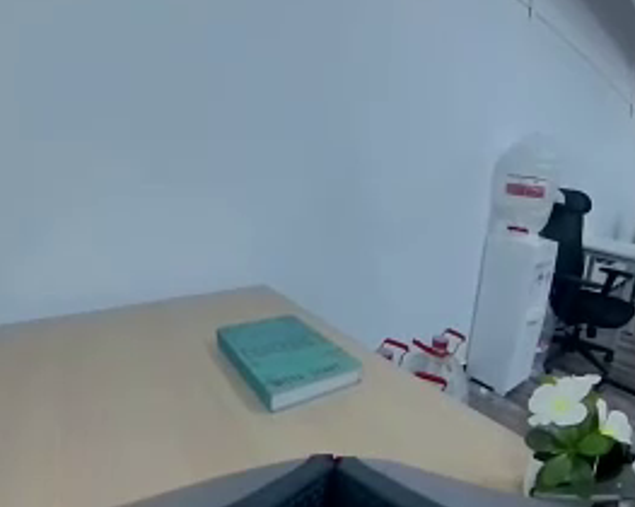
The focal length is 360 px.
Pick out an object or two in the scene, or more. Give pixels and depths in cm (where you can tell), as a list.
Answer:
- plant (578, 435): 26.8 cm
- water dispenser (517, 281)

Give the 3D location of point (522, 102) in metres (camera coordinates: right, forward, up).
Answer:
(1.084, 1.743, 0.827)

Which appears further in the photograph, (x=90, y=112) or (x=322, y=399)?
(x=90, y=112)

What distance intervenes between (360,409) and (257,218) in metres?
0.706

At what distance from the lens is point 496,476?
355 mm

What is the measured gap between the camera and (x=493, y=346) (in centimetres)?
175.3

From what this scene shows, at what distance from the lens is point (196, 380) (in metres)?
0.560

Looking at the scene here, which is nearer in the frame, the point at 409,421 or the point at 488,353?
the point at 409,421

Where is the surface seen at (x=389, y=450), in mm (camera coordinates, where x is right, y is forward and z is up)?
(90, 411, -245)

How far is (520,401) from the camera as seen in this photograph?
1650 mm

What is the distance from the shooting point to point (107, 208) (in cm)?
84.3

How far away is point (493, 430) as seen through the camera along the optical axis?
438mm

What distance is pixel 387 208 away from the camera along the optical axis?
1.347 metres

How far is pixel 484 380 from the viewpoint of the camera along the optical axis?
1.804 m

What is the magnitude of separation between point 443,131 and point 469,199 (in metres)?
0.363

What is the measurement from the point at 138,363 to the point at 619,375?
2.636 metres

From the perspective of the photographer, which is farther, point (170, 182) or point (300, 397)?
point (170, 182)

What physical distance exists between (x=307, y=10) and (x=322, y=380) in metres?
1.060
